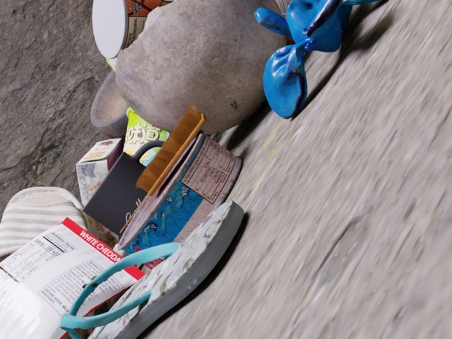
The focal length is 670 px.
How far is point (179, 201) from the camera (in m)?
0.575
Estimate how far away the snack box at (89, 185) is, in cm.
87.8
